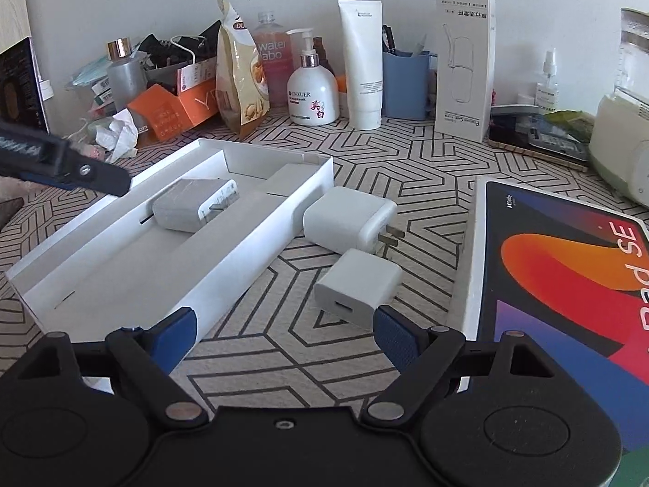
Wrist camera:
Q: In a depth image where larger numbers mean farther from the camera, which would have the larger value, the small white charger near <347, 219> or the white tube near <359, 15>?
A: the white tube
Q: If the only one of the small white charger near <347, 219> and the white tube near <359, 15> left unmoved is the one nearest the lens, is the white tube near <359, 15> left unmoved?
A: no
